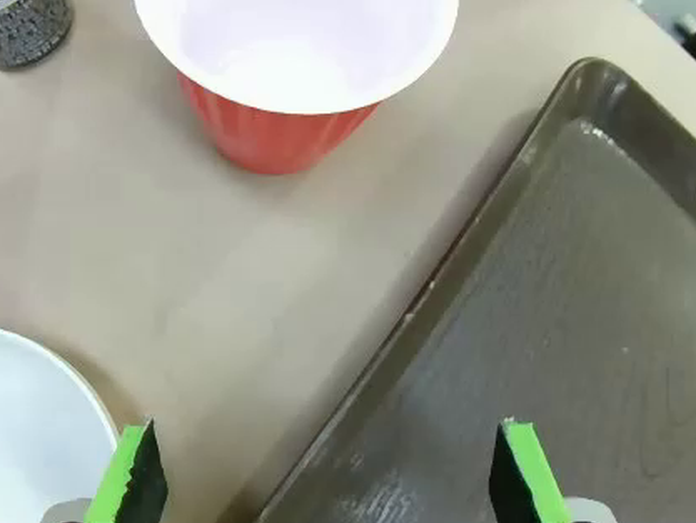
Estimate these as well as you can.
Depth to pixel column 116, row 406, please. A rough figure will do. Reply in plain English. The depth of pixel column 116, row 406 is 9 inches.
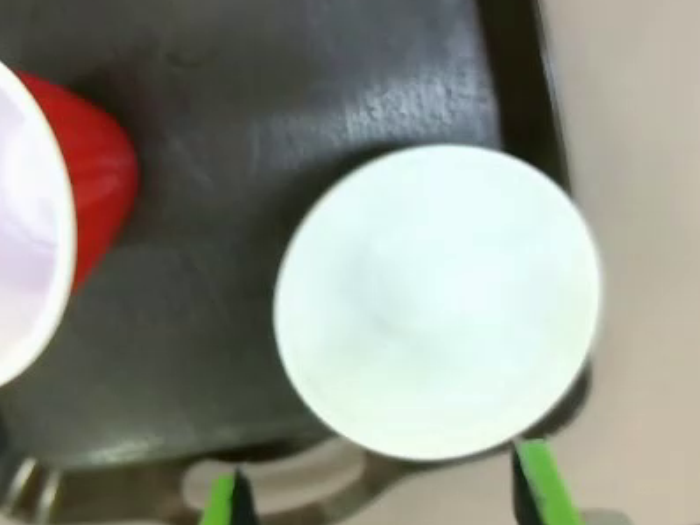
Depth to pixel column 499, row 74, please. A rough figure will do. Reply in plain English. The depth of pixel column 499, row 74 is 9 inches.
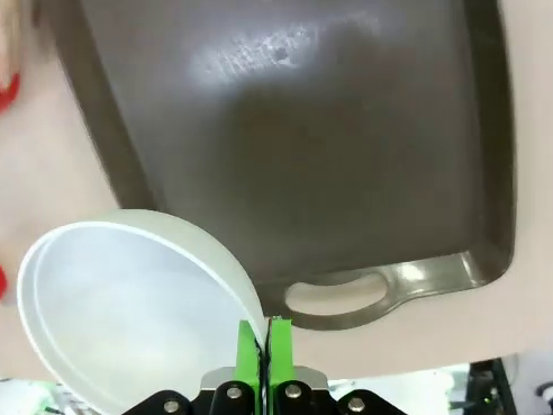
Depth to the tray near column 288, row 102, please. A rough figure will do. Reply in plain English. The depth of the tray near column 288, row 102 is 11 inches.
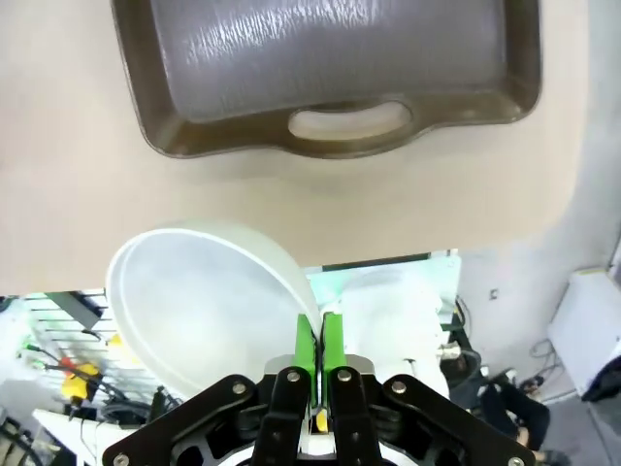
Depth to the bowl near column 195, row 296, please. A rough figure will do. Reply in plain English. The depth of the bowl near column 195, row 296 is 7 inches.
